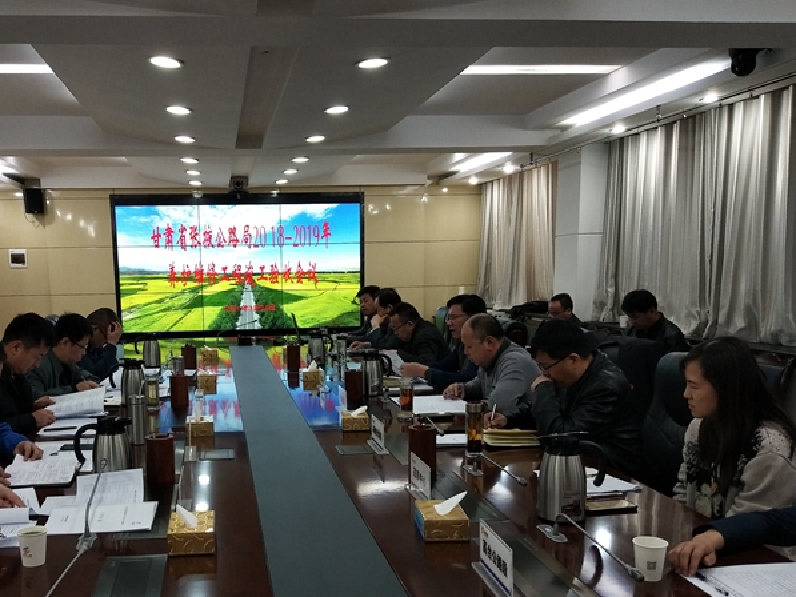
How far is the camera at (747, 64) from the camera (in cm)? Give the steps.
Edge pixels: (729, 51), (761, 51)
Real span: about 16.5 cm
Apparent span = 761 - 729 = 32 px
Focal length: about 800 px
Depth = focal length * real span / apparent span = 800 * 16.5 / 32 = 412.5 cm
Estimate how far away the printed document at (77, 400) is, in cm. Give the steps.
Edge pixels: (49, 407), (104, 396)
Real span: about 25.5 cm
Apparent span = sqrt((104 - 49)^2 + (407 - 396)^2) = 56 px
Depth = focal length * real span / apparent span = 800 * 25.5 / 56 = 364.3 cm
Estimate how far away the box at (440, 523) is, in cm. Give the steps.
Edge pixels: (414, 520), (469, 520)
Real span: about 14.4 cm
Apparent span = 469 - 414 = 55 px
Depth = focal length * real span / apparent span = 800 * 14.4 / 55 = 209.5 cm
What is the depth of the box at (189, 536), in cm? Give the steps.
Edge pixels: (167, 534), (215, 534)
Real span: about 12.3 cm
Apparent span = 215 - 167 = 48 px
Depth = focal length * real span / apparent span = 800 * 12.3 / 48 = 205.0 cm
